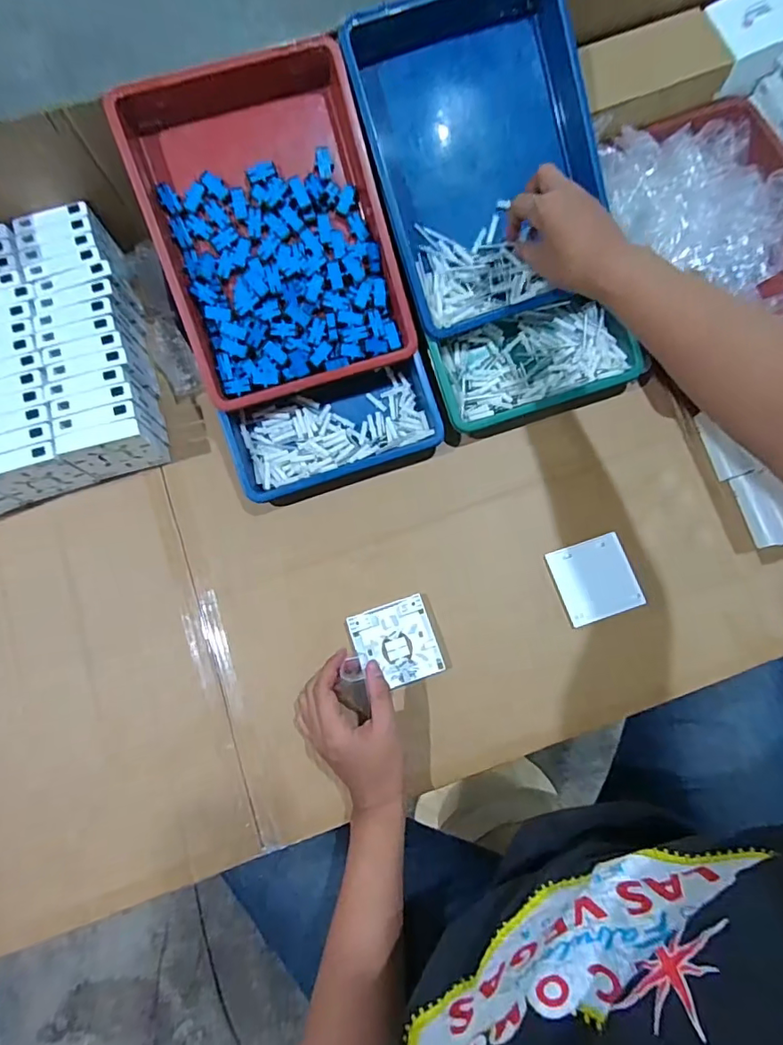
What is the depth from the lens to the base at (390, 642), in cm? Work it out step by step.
Edge pixels: (382, 605), (409, 684)
Real size across the view ≈ 9.2 cm
Size in pixels = √((409 - 382)² + (684 - 605)²) = 83 px
Focal length ≈ 500 px
Distance = focal length × real size / size in pixels = 500 × 9.2 / 83 = 55.4 cm
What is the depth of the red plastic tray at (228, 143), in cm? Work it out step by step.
Edge pixels: (218, 63), (311, 390)
Real size across the view ≈ 36.2 cm
Size in pixels = √((311 - 218)² + (390 - 63)²) = 340 px
Distance = focal length × real size / size in pixels = 500 × 36.2 / 340 = 53.2 cm
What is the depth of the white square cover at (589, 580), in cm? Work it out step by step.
Edge pixels: (557, 592), (631, 565)
Real size across the view ≈ 8.9 cm
Size in pixels = √((631 - 557)² + (592 - 565)²) = 79 px
Distance = focal length × real size / size in pixels = 500 × 8.9 / 79 = 56.3 cm
